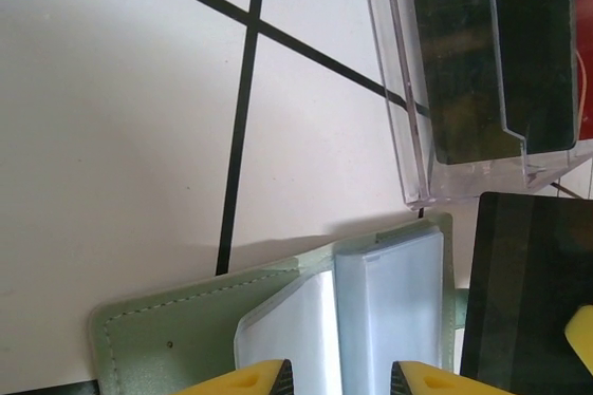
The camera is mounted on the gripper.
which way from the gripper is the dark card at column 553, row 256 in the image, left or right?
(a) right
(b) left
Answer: (a)
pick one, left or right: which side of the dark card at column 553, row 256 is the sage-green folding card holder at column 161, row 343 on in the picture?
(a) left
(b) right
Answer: (a)
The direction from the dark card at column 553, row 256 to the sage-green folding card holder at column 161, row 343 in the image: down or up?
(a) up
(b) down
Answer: (b)
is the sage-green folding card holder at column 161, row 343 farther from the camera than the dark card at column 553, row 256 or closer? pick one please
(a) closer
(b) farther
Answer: (a)
